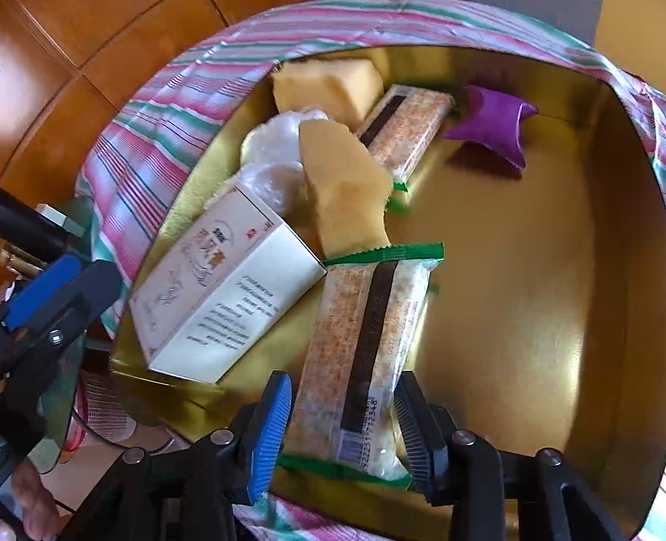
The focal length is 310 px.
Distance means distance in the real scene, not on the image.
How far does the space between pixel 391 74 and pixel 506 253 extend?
0.534ft

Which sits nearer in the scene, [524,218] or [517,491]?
[517,491]

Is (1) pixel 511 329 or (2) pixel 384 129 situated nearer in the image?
(1) pixel 511 329

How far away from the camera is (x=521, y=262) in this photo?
140 millimetres

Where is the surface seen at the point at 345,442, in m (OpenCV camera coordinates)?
(0.004, 0.060, 0.095)

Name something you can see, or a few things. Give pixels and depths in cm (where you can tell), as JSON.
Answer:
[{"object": "white box", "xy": [219, 292], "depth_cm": 11.9}, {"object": "purple pouch", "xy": [491, 128], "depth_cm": 15.6}, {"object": "green-edged snack packet", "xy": [364, 342]}, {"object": "gold tray", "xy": [523, 272], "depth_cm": 13.7}]

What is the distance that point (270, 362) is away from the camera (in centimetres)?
15.2

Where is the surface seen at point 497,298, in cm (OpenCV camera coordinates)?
(8.2, 1.3, 13.7)

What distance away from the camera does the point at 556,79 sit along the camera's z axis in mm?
142

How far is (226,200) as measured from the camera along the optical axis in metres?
0.139

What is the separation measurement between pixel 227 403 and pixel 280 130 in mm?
167

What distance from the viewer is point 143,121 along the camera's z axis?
38.6cm

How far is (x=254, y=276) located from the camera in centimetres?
12.5

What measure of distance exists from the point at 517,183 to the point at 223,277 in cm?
17.1

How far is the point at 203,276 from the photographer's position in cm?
12.3

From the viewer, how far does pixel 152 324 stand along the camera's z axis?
12.3 centimetres

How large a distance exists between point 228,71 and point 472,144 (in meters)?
0.361

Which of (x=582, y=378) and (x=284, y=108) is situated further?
(x=284, y=108)
